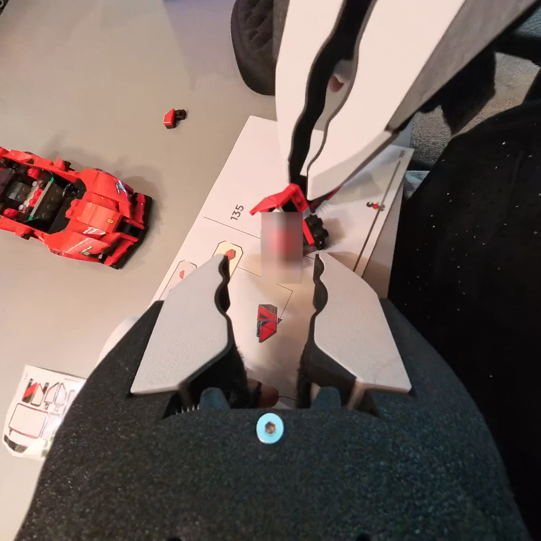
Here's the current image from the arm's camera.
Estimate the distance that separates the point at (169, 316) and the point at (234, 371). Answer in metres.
Roughly 0.031 meters.
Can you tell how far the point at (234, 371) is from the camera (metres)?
Roughly 0.079 meters.
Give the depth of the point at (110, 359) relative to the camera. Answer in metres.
Roughly 0.069 meters.
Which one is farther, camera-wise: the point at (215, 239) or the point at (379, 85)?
The point at (215, 239).
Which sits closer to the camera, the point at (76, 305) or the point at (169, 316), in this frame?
The point at (169, 316).
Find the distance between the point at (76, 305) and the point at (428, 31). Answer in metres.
Roughly 0.254 meters.
